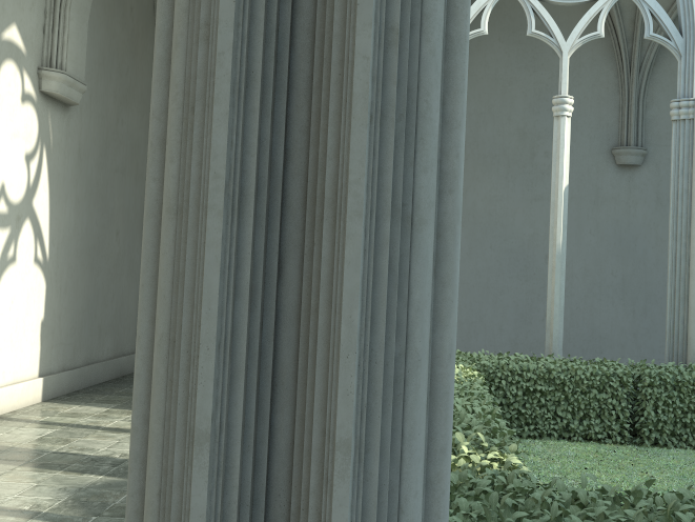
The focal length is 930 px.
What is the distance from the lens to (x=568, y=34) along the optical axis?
15463mm

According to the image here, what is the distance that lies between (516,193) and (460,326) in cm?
241

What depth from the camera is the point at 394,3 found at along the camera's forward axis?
2.78 meters

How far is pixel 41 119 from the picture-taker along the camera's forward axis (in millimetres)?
11307

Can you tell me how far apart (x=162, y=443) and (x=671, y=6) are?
14.0 metres

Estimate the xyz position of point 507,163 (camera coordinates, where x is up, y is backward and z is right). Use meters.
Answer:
(1.62, -15.51, 2.67)

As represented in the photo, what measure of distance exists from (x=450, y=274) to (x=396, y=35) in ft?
2.51

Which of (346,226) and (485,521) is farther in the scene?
(485,521)

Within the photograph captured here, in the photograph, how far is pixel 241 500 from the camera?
2.83m

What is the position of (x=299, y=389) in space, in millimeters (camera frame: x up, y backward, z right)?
(-394, -2879, -148)

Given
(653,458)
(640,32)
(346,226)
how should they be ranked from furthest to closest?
(640,32)
(653,458)
(346,226)

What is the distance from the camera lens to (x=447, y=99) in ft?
9.76

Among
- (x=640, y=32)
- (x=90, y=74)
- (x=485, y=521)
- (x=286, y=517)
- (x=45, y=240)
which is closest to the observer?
(x=286, y=517)

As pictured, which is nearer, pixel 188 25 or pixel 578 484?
pixel 188 25

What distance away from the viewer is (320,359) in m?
2.78

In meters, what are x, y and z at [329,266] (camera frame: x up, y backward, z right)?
(-0.02, -2.78, -0.05)

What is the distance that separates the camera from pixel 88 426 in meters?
10.1

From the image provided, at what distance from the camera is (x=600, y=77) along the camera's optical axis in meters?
15.4

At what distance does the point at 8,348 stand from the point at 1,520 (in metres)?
4.79

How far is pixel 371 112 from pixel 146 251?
896 millimetres

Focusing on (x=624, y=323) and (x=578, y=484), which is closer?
(x=578, y=484)

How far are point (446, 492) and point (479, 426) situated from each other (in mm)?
2170

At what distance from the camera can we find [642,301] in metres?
15.3
